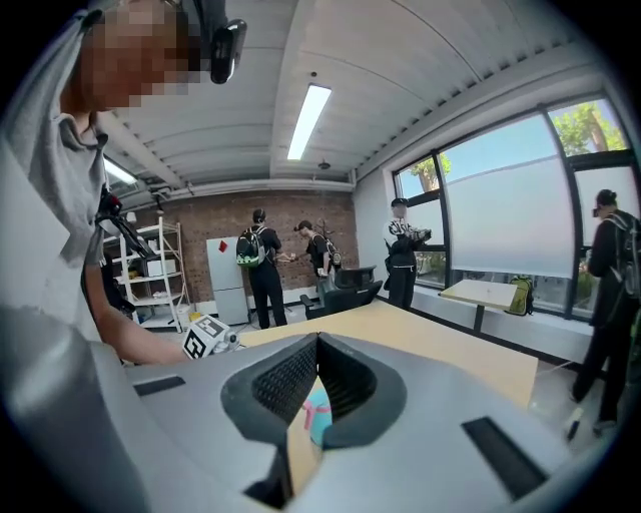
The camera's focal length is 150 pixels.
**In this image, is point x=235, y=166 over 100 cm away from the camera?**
Yes.

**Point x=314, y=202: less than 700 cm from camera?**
Yes.

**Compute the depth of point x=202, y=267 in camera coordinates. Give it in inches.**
90 in.

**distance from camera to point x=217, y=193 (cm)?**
221 cm.

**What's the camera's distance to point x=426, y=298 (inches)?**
76 in.

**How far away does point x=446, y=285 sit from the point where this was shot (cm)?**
183 cm.

